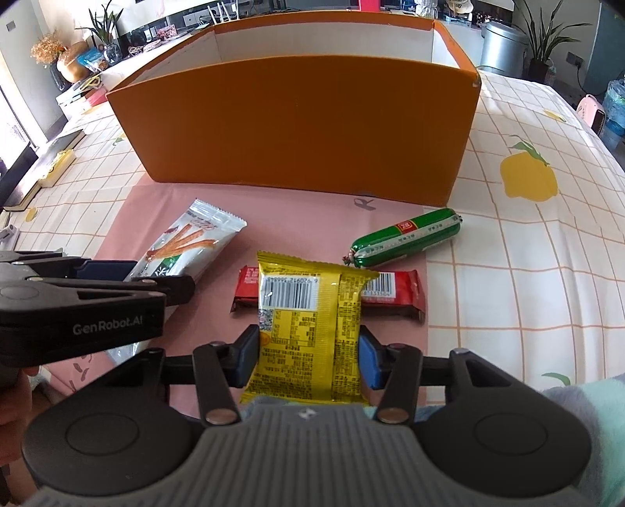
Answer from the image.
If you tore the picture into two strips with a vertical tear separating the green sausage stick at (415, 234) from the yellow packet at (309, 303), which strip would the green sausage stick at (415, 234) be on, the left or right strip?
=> right
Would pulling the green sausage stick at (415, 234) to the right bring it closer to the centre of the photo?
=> no
